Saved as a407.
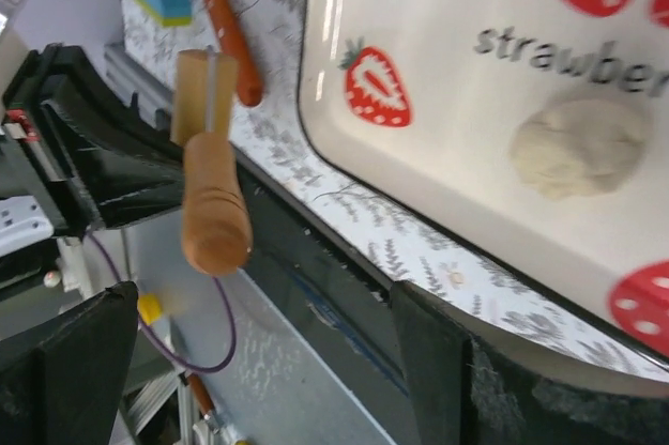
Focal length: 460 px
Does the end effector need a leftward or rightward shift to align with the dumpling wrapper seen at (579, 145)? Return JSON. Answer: {"value": "right"}
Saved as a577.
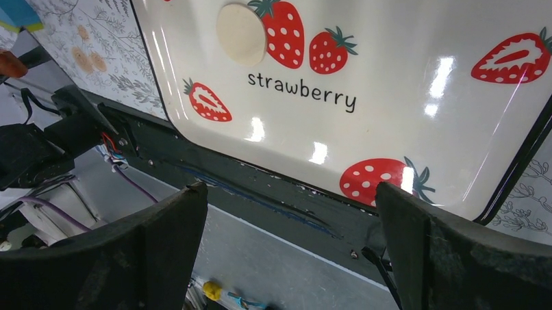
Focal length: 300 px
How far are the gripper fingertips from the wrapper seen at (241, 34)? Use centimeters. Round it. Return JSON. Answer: {"value_cm": 17}
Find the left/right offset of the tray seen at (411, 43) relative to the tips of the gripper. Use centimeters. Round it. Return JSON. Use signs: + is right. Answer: {"right_cm": 8}
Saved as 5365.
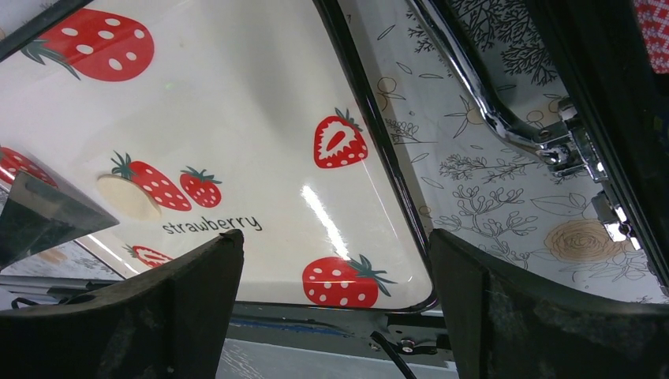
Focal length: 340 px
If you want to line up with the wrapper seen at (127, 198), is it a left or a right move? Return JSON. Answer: {"value": "left"}
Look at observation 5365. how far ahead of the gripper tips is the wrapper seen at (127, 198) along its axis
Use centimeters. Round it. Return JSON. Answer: {"value_cm": 10}
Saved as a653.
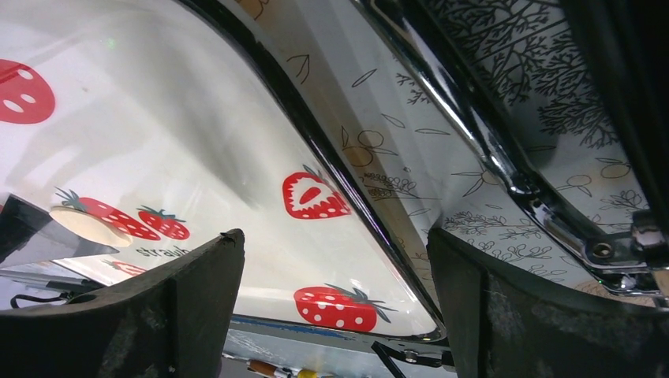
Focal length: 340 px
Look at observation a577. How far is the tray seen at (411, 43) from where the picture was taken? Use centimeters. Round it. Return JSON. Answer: {"value_cm": 20}
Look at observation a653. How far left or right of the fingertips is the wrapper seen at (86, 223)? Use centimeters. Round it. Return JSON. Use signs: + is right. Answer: {"right_cm": -18}
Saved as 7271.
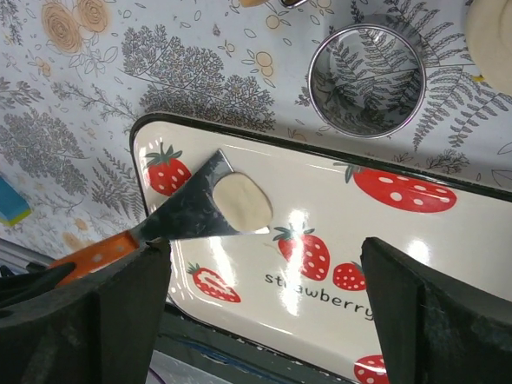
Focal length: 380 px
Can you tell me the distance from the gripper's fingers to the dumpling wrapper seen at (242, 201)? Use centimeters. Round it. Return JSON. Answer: {"value_cm": 18}
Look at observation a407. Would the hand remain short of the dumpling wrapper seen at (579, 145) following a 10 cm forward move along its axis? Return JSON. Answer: {"value": false}
